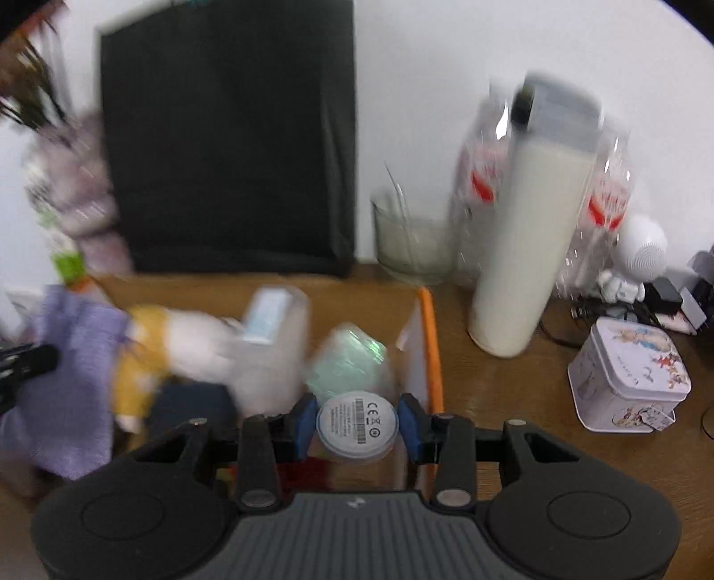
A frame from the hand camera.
Q: Seen from the camera, which is farther off, the spot at (84, 236) or the spot at (401, 71)? Answer in JSON.
A: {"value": "spot at (84, 236)"}
Q: How far off is the spot at (461, 328) from whoever took this picture, in millimeters? A rough figure will do. Answer in JSON.
A: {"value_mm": 306}
Q: Is it the spot at (501, 163) or the spot at (80, 393) that's farther from the camera? Answer in JSON.
A: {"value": "spot at (501, 163)"}
Q: Depth estimate for the spot at (487, 117), please. Measure in millimeters. A rough figure will do. Answer in JSON.
A: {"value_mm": 256}
